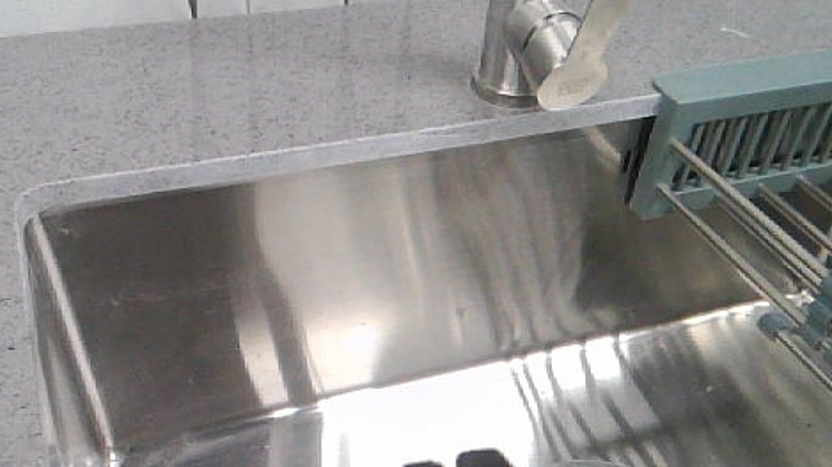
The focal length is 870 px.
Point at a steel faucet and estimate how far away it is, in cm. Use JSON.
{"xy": [543, 52], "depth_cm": 45.8}
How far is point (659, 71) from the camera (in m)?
0.575
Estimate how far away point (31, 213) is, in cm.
40.9
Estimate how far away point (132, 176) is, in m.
0.432
